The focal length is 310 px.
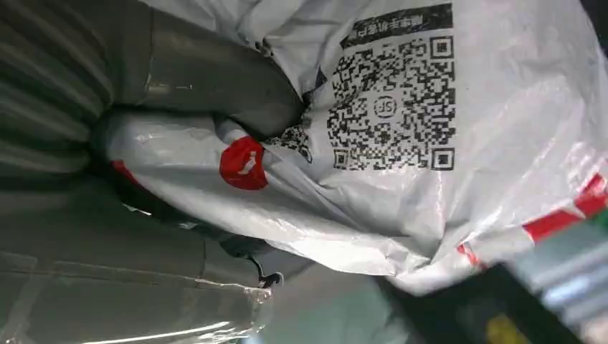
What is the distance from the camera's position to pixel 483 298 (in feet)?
1.099

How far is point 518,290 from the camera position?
1.090ft

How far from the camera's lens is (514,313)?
0.317 m

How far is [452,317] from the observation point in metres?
0.329

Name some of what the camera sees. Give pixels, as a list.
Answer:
- bag [401, 142]

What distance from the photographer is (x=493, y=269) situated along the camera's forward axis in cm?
35.5

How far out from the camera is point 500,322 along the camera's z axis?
1.032 ft
